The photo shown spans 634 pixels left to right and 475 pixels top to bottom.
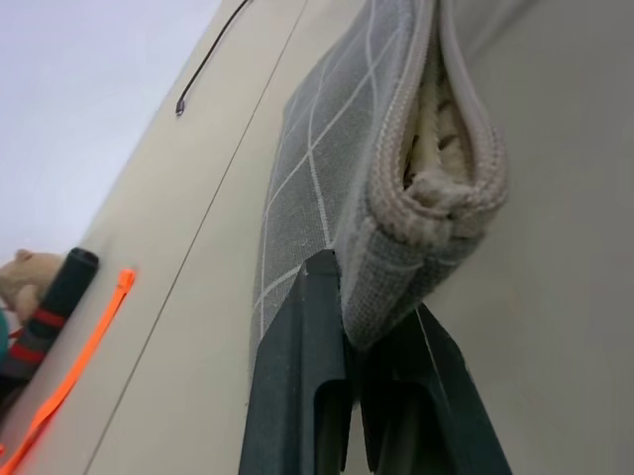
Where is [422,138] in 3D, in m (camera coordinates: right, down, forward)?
(0.018, -0.017, 0.064)

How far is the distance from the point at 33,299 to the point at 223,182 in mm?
290

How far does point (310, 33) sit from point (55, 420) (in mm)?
396

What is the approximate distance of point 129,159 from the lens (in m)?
0.652

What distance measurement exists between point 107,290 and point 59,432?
0.464 ft

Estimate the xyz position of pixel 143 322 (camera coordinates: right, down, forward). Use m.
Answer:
(-0.126, 0.062, 0.291)

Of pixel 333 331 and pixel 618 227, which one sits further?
pixel 618 227

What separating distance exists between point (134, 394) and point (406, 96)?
0.821ft

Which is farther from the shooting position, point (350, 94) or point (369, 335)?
point (350, 94)

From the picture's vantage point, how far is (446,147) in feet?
0.209

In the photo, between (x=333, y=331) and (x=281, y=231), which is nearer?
(x=333, y=331)

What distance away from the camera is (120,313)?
334 millimetres

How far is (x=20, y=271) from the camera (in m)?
0.448

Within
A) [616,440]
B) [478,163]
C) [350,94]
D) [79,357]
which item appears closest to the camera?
[478,163]

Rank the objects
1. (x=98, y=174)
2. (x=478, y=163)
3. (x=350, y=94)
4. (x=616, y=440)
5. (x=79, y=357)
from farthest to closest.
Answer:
(x=98, y=174) → (x=79, y=357) → (x=350, y=94) → (x=616, y=440) → (x=478, y=163)

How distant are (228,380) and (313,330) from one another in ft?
0.452

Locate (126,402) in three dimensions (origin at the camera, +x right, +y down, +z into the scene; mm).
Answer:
(-117, 103, 245)

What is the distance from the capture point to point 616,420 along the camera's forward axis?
8.2 centimetres

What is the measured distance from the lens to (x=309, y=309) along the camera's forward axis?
0.217 feet

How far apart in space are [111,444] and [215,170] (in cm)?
22.0

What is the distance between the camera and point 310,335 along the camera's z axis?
62 mm

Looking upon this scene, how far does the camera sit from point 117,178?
25.04 inches

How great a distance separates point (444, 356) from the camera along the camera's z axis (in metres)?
0.063
